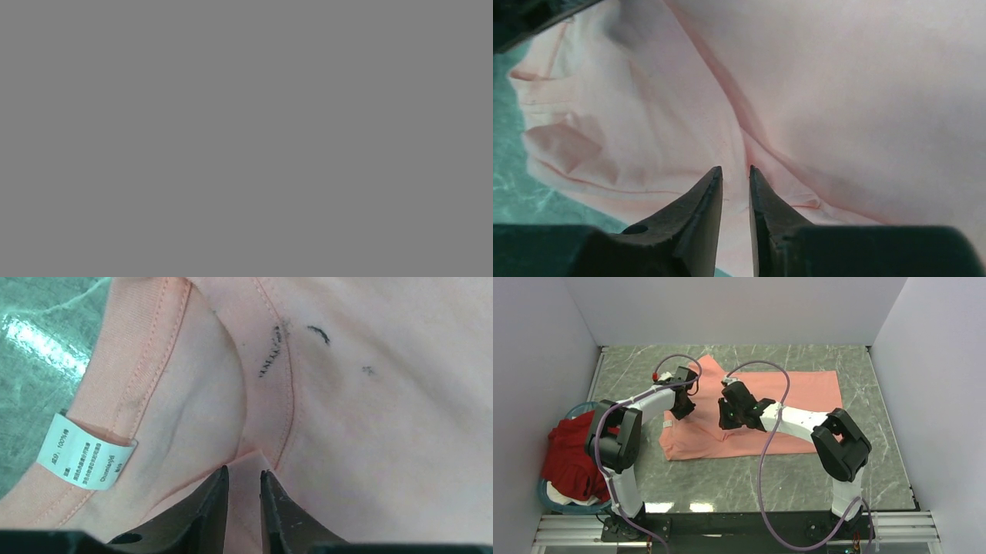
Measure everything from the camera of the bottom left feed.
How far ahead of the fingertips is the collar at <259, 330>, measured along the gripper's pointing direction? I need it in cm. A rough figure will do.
About 4 centimeters along the axis.
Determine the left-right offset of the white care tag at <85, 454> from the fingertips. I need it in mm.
65 millimeters left.
